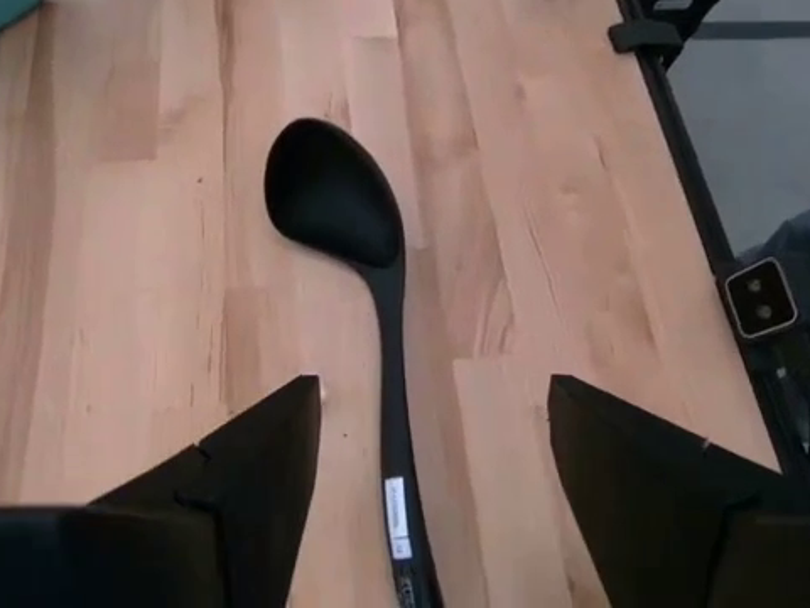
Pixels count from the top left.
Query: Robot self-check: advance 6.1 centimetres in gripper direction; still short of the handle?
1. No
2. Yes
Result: 2
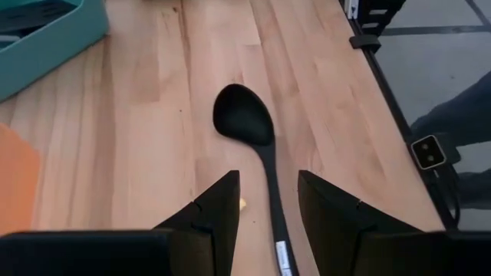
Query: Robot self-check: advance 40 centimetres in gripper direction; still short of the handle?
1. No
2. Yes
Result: 1
